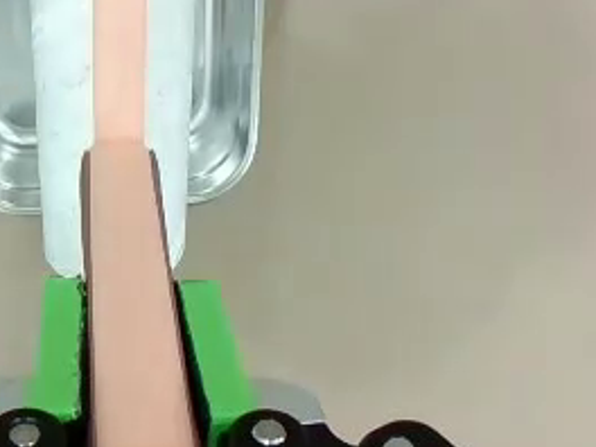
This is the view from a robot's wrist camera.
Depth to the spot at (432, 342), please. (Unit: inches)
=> Estimated at 20.3in.
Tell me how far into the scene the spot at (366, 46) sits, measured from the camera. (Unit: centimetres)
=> Estimated at 40.1cm.
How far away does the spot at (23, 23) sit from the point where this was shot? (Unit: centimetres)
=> Around 34.3cm.
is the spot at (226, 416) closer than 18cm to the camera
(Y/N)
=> Y
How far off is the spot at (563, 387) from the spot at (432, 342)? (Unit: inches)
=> It's about 5.5in.
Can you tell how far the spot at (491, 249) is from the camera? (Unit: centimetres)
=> Roughly 49.2cm.
